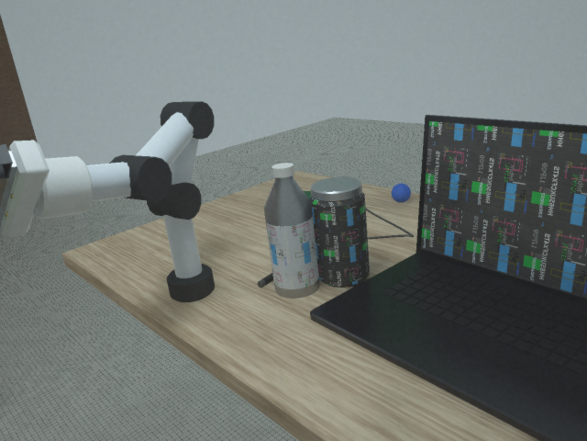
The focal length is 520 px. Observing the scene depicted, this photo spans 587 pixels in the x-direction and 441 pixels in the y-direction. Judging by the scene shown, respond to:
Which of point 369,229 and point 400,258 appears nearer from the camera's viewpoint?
point 400,258

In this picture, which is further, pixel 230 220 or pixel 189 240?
pixel 230 220

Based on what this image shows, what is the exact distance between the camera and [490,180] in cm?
70.6

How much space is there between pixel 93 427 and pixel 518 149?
178.9 cm

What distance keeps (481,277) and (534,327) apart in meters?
0.14

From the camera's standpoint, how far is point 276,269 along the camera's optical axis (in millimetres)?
752

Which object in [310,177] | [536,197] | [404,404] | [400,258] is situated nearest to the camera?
[404,404]

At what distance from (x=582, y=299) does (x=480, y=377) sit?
0.20 m

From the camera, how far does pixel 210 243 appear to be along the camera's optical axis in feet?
3.25

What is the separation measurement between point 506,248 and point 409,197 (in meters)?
0.38

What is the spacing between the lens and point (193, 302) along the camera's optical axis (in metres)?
0.78

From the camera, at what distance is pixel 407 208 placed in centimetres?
104.8

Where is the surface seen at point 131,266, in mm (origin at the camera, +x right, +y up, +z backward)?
(-289, -83, -927)

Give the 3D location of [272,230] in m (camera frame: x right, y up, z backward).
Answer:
(-0.029, -0.013, -0.727)

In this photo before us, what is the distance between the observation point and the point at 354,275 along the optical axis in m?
0.76

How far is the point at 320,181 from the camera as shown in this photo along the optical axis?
0.77m

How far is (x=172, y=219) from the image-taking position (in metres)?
0.74
